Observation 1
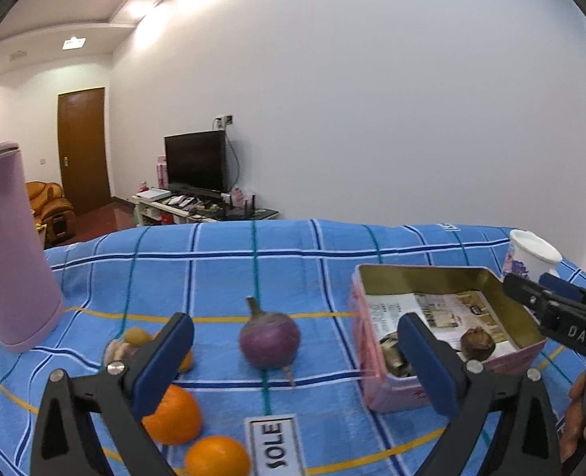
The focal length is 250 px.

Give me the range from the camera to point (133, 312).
8.9 inches, roughly.

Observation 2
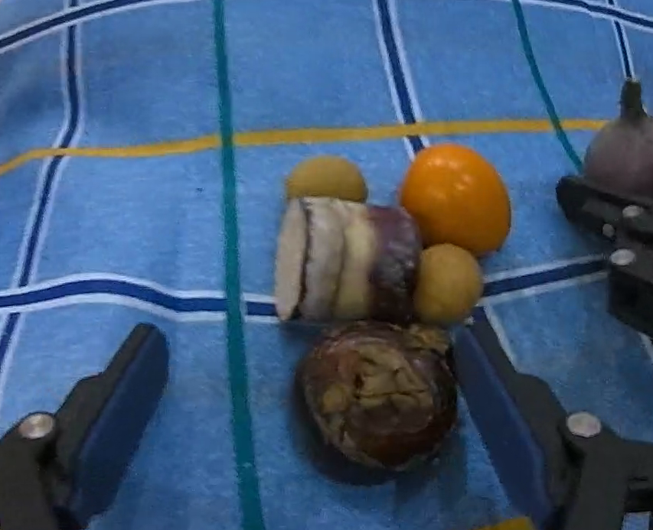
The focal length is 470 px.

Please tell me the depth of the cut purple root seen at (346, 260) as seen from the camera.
The camera is 4.8 inches from the cut purple root seen at (346, 260).

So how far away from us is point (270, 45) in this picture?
Around 7.5 inches.

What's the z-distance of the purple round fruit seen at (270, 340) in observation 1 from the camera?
It's roughly 6.9 inches from the lens.

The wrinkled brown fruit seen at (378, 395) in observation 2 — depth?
The depth is 4.2 inches.

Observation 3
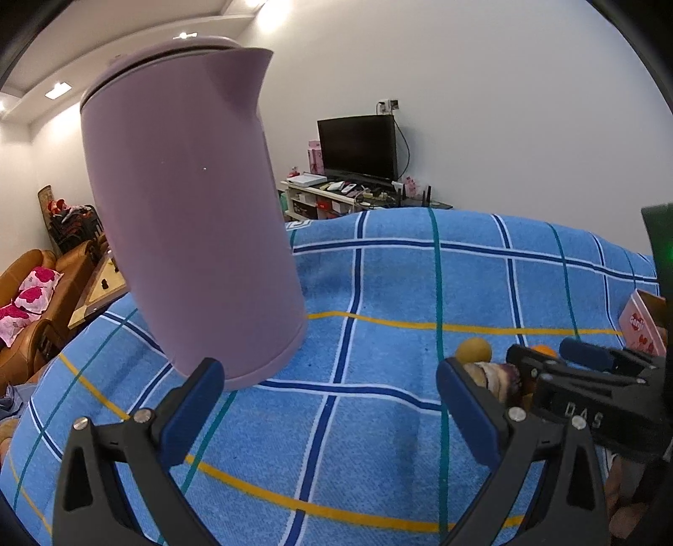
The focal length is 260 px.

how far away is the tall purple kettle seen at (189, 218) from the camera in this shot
It's about 4.5 inches away.

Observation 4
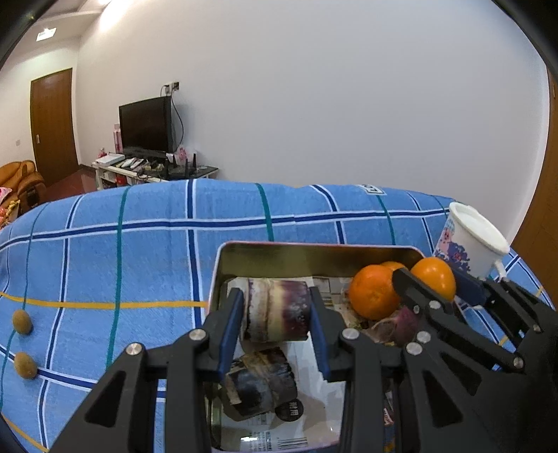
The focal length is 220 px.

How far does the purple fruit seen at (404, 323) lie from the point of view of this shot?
Its depth is about 5.3 inches.

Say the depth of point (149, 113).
Looks like 50.5 inches.

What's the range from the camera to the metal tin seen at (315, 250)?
7.3 inches or so.

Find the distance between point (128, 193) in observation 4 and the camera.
Looks like 7.7 inches.

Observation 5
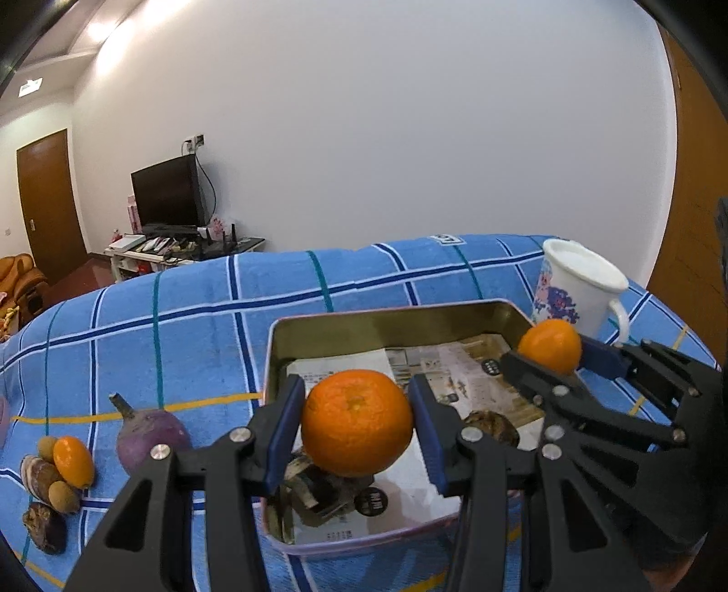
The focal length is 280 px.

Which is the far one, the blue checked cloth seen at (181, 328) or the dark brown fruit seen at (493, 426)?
The farther one is the blue checked cloth.

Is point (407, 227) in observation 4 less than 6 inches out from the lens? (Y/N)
N

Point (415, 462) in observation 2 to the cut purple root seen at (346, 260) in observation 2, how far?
It's about 2.2 inches.

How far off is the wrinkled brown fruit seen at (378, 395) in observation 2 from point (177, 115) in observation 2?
About 5.8 inches, straight-line.

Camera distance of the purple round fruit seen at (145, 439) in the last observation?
I'd estimate 4.3 inches.

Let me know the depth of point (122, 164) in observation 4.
It's 57.6 inches away.

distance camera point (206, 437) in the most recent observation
Point (206, 437) in the most recent observation sits about 6.2 inches away.

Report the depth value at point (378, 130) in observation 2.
It's 7.6 inches away.

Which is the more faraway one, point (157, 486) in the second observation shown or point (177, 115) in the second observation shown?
Looks like point (177, 115) in the second observation shown.

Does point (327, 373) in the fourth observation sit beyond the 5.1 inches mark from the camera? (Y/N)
N

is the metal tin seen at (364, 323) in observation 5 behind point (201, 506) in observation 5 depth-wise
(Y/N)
Y

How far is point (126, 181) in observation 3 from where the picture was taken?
Around 3.5 inches.

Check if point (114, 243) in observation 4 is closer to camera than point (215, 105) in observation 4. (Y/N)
Y

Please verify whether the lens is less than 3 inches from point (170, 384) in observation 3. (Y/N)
N

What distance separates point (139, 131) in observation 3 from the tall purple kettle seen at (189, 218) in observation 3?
Best guess: 2.2 inches.

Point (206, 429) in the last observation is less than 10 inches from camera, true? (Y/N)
Y

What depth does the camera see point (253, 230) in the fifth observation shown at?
Around 56.6 inches.

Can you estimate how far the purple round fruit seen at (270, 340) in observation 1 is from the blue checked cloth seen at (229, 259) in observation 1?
Approximately 5.2 inches.

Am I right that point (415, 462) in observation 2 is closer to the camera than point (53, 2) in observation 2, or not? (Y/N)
Y

